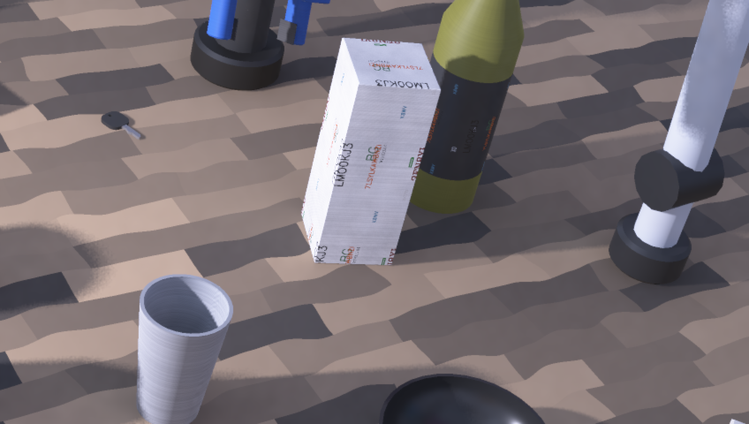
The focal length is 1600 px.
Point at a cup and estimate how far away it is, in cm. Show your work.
Location: (175, 354)
Endpoints: (138, 347), (219, 350)
Apparent span = sqrt((219 - 138)^2 + (350 - 347)^2) = 81 px
True span ≈ 6.0 cm
Distance = focal length * true span / apparent span = 1600 * 6.0 / 81 = 118.5 cm
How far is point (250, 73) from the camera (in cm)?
159.8
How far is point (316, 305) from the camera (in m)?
1.372
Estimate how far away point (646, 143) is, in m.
1.699
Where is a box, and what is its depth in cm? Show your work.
Location: (368, 151)
Endpoints: (344, 263), (396, 42)
Apparent span = sqrt((396 - 344)^2 + (263 - 42)^2) = 227 px
True span ≈ 20.4 cm
Distance = focal length * true span / apparent span = 1600 * 20.4 / 227 = 143.8 cm
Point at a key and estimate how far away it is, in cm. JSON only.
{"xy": [118, 123], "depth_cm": 151.7}
